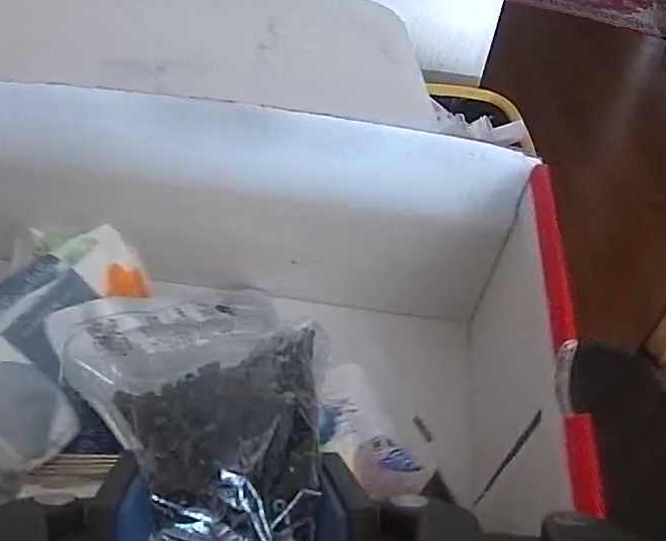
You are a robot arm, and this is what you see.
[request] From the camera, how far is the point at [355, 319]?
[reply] 36 centimeters.
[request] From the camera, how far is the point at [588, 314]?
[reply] 147 centimeters.
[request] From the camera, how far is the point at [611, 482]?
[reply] 68 centimeters.
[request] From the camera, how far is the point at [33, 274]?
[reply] 29 centimeters.
